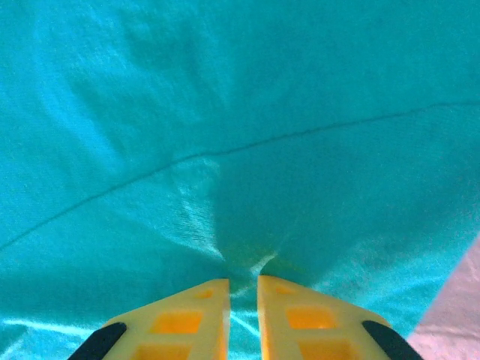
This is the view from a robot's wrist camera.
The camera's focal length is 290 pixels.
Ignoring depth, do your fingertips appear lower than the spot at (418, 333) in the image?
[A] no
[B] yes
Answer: [A] no
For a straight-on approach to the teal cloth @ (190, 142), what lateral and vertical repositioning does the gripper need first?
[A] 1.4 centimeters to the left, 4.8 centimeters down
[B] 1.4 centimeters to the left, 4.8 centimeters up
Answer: [B] 1.4 centimeters to the left, 4.8 centimeters up
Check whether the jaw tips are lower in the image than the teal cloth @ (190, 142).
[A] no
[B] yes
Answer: [B] yes
